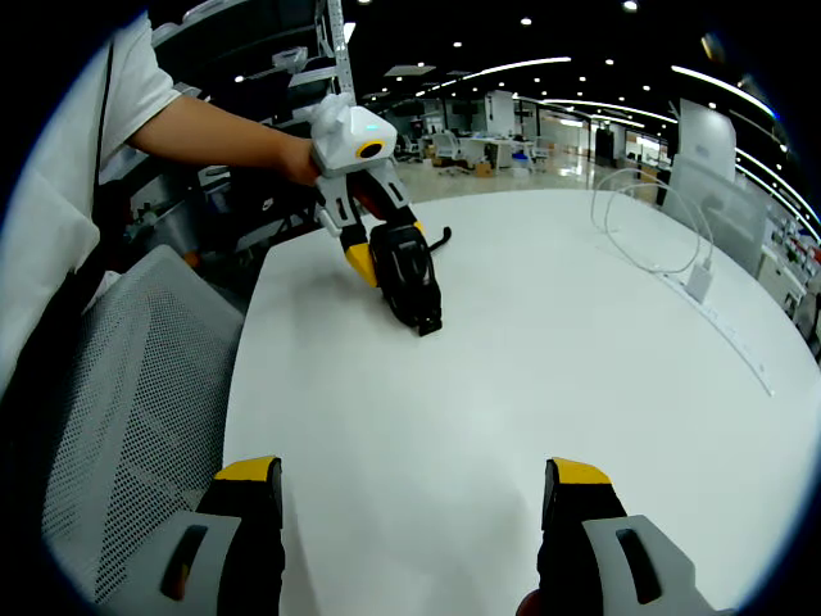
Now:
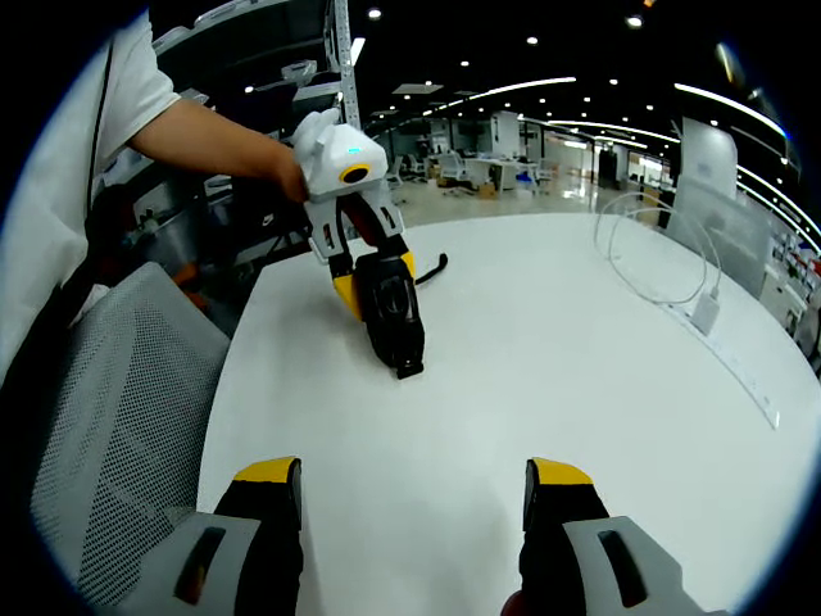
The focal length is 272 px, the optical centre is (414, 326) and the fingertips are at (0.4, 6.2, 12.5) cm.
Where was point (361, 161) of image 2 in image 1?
[377, 137]
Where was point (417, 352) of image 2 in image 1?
[436, 311]
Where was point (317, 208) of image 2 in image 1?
[330, 183]
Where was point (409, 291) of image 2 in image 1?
[426, 255]
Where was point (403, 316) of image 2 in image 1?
[421, 278]
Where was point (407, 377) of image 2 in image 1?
[427, 335]
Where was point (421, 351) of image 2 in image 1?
[439, 310]
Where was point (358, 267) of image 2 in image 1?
[371, 237]
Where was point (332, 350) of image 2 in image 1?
[346, 317]
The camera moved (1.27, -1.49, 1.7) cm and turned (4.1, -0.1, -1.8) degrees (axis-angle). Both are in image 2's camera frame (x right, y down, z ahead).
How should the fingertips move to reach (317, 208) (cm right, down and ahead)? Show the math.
In image 1: (330, 183)
Lens distortion: noticeable, but triangulation still works here
With the camera's turn undone = (330, 183) rotated by (-4.1, 0.1, 1.8) degrees = (337, 205)
Parallax in x = 337 − 317 = 20 px
Pixels from centre = 337 − 414 = -77 px
Depth = (focal length × move right − pixels from centre × move ahead) ÷ parallax = (272 × 1.27 − (-77) × 1.7) ÷ 20 = (345.44 − (-130.9)) ÷ 20 = 476.34 ÷ 20 = 23.8 cm
Right of the camera ≈ -9.5 cm
Down from the camera ≈ -11.6 cm
From the fingertips = (right, down, depth) − fingertips = (-9.5, -11.6, 23.8) − (0.4, 6.2, 12.5) = (-9.9, -17.8, 11.3) cm
Between the fingers? no
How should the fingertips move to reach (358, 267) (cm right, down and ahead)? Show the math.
In image 1: (371, 237)
Lens distortion: small
With the camera's turn undone = (371, 237) rotated by (-4.1, 0.1, 1.8) degrees = (375, 257)
Parallax in x = 375 − 358 = 17 px
Pixels from centre = 375 − 414 = -39 px
Depth = (focal length × move right − pixels from centre × move ahead) ÷ parallax = (272 × 1.27 − (-39) × 1.7) ÷ 17 = (345.44 − (-66.3)) ÷ 17 = 411.74 ÷ 17 = 24.2 cm
Right of the camera ≈ -5.1 cm
Down from the camera ≈ -5.4 cm
From the fingertips = (right, down, depth) − fingertips = (-5.1, -5.4, 24.2) − (0.4, 6.2, 12.5) = (-5.5, -11.6, 11.7) cm
Between the fingers? no
